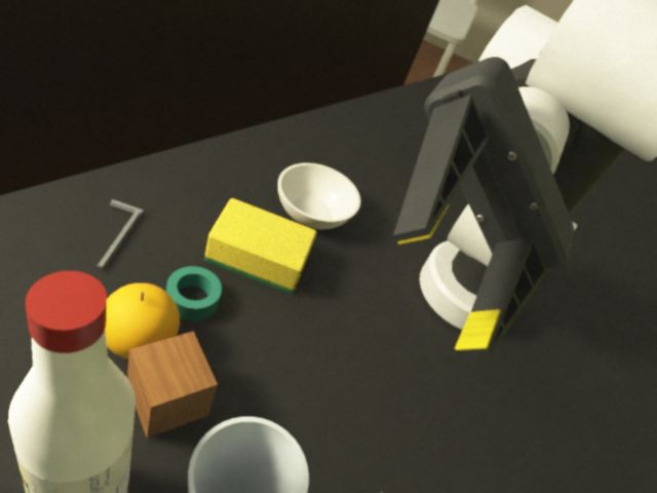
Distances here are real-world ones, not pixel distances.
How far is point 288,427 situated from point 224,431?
0.124 metres

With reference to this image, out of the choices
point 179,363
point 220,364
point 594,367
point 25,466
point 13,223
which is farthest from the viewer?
point 594,367

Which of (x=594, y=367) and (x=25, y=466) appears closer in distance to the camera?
(x=25, y=466)

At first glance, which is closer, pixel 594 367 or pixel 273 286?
pixel 273 286

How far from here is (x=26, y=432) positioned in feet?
0.867

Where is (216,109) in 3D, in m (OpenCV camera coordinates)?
(-0.238, -0.290, 1.173)

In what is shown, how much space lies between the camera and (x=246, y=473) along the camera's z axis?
0.393m

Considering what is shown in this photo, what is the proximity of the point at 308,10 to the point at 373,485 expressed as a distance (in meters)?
0.993

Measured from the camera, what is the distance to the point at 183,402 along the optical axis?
16.19 inches

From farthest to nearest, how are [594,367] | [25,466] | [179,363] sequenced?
[594,367]
[179,363]
[25,466]

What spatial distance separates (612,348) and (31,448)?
23.93 inches

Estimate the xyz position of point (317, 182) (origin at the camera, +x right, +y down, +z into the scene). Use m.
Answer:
(-0.013, -0.078, 0.672)

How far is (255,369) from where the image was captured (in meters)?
0.494

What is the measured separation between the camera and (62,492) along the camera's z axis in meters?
0.294

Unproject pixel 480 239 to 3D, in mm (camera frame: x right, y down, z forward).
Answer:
(148, -7, 540)

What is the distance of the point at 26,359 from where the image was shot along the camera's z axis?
1.446 feet

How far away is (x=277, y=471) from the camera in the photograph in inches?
14.65

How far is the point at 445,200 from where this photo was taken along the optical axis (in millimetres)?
255

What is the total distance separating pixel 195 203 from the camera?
2.012 ft

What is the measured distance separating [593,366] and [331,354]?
0.309m

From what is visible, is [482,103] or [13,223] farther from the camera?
[13,223]

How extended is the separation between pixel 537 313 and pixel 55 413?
1.778ft

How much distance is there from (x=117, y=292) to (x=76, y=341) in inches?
9.20
